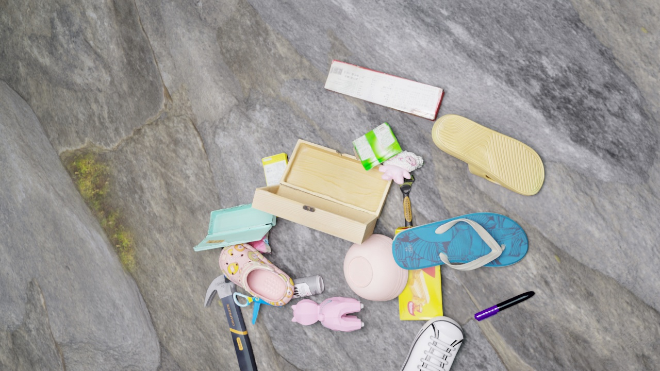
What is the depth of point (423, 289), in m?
1.011
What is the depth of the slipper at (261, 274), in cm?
106.2
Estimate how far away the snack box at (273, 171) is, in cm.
115.3
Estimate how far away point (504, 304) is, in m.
0.995
